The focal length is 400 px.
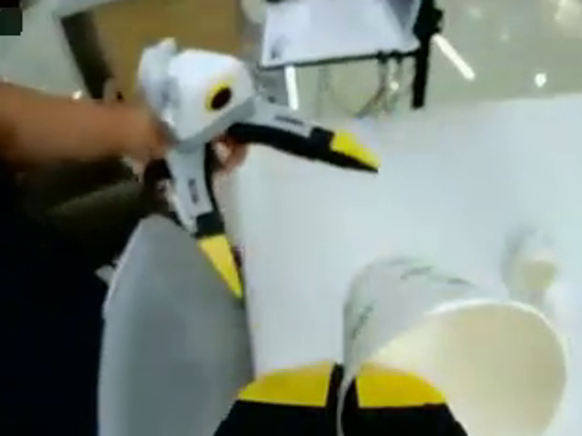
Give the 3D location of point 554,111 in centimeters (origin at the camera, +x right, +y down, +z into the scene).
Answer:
(55.7, -22.1, 68.4)

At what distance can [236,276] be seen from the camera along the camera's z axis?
282mm

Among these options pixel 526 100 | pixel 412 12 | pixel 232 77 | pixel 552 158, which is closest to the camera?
pixel 232 77

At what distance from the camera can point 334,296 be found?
0.501 meters

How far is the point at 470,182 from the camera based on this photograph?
591 millimetres

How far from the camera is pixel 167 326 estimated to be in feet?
1.331

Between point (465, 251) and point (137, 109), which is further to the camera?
point (465, 251)

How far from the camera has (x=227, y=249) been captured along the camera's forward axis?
28.7 centimetres

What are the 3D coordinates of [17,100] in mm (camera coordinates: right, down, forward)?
(-292, -114, 331)

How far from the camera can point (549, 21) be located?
108.73 inches

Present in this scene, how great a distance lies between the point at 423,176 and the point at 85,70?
2113mm

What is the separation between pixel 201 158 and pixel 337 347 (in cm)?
28.0

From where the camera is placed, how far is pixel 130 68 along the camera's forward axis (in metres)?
1.967

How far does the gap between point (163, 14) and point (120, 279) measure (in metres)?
1.787

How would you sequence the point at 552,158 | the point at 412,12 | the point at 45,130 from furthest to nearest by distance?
1. the point at 552,158
2. the point at 412,12
3. the point at 45,130

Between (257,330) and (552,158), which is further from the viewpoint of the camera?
(552,158)

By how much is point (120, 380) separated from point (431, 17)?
786 millimetres

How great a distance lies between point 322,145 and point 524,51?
2.973 m

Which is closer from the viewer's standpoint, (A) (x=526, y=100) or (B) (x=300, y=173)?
(B) (x=300, y=173)

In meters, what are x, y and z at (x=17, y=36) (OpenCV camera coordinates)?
(-3.803, -2.303, 4.003)

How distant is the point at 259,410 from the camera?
0.276 ft

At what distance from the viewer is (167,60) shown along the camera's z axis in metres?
0.278

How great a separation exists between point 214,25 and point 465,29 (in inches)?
80.96
